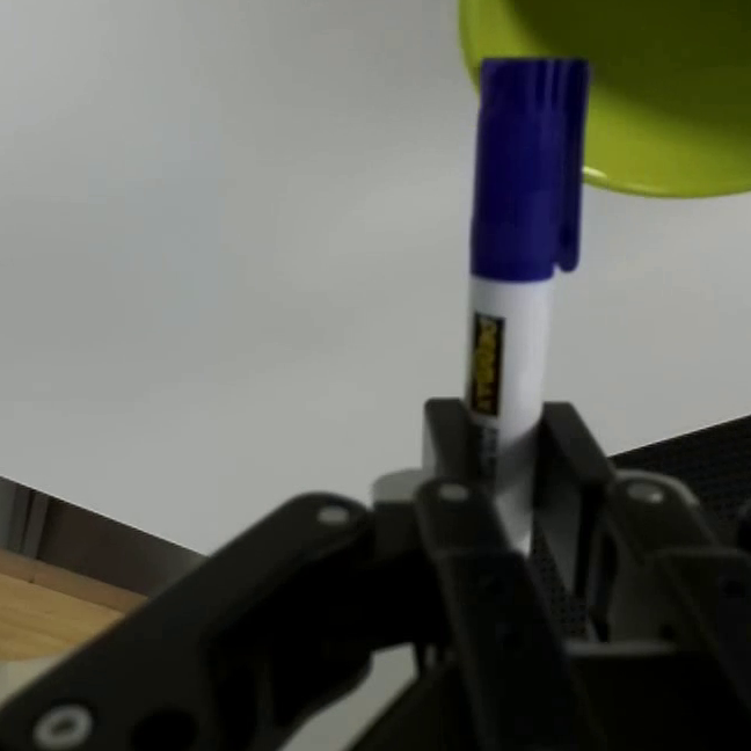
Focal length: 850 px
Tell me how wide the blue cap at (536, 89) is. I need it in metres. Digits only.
0.018
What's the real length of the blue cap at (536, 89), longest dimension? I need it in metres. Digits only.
0.036
